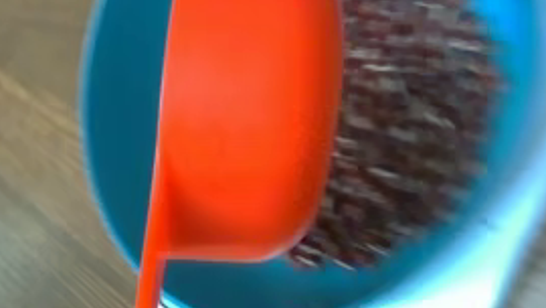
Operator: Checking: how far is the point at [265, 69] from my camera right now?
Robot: Around 12.4 cm
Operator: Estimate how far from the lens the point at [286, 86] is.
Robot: Around 12.4 cm
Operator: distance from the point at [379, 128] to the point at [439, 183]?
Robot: Around 2.8 cm
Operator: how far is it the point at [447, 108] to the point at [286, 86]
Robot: Around 12.6 cm
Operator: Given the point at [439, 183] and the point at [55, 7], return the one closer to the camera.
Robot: The point at [439, 183]
